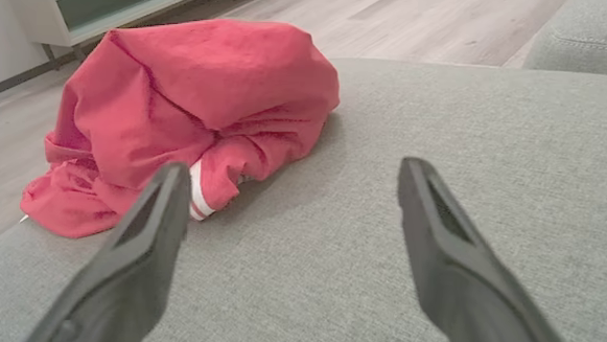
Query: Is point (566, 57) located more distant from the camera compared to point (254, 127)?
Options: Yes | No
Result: Yes
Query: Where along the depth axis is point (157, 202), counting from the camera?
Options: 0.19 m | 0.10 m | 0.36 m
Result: 0.10 m
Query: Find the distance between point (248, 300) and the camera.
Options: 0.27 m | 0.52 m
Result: 0.27 m
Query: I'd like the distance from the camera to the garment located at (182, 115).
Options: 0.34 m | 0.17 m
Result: 0.34 m
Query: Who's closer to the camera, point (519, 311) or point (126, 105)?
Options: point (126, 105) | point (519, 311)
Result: point (519, 311)
